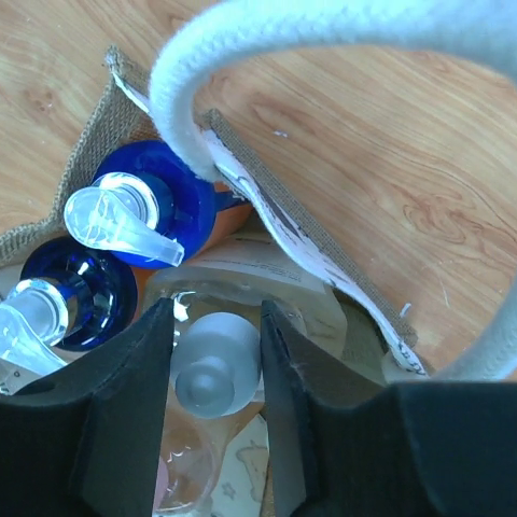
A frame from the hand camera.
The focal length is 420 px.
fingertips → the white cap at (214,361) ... 1.1 inches.
